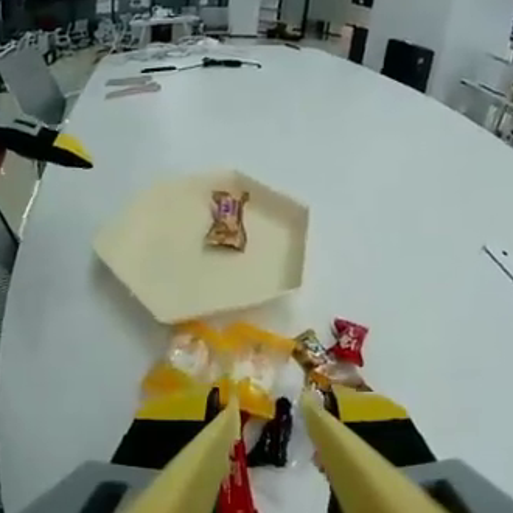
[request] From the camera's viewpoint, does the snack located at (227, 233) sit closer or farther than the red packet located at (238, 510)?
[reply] farther
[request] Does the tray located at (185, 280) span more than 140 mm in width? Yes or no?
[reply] yes
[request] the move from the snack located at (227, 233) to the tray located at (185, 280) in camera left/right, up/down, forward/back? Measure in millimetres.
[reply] left 35 mm, down 44 mm, back 31 mm
